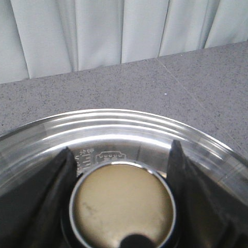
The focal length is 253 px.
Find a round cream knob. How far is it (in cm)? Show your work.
Location: (122, 207)
Edge pixels: (69, 204), (175, 204)
Size in pixels = 175 - 69 = 106 px
Actual size ≈ 3.9 cm
Depth = focal length · actual size / size in pixels = 253 · 3.9 / 106 = 9.3 cm
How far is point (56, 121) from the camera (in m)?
0.188
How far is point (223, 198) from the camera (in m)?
0.081
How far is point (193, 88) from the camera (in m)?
0.497
